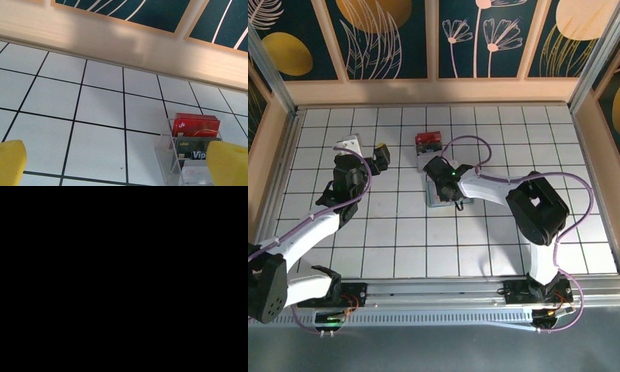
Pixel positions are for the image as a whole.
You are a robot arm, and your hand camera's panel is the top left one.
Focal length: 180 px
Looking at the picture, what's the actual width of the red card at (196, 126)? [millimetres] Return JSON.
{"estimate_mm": 38}

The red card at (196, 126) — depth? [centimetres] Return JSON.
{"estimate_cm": 31.2}

